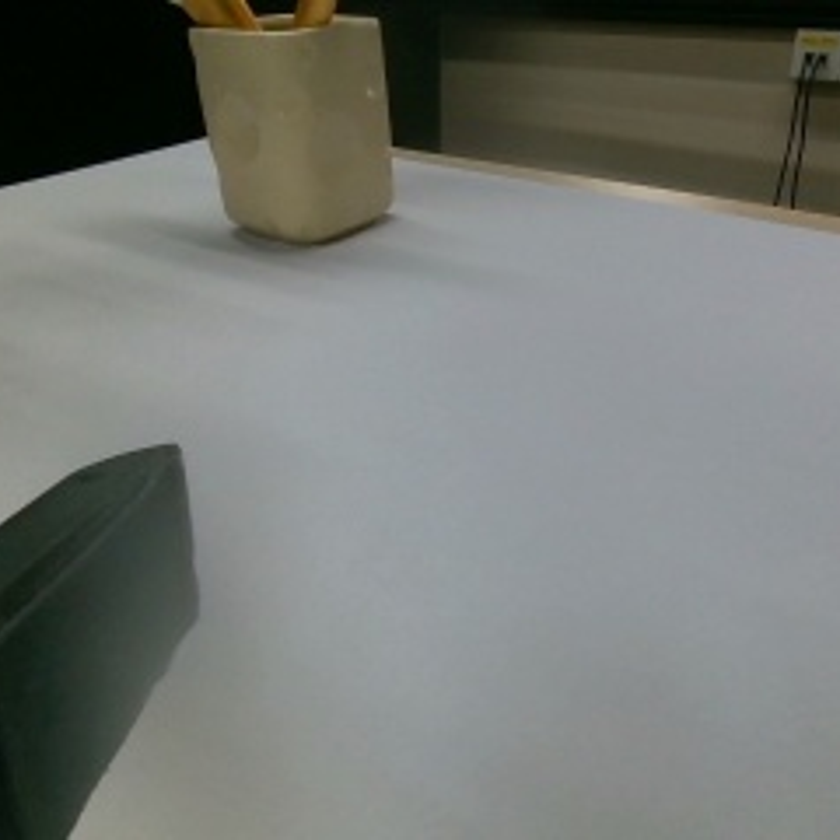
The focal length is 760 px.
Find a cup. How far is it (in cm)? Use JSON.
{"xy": [288, 78], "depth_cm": 37.1}
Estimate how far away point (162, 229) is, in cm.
45.8
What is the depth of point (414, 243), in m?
0.422
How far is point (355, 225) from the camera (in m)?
0.433
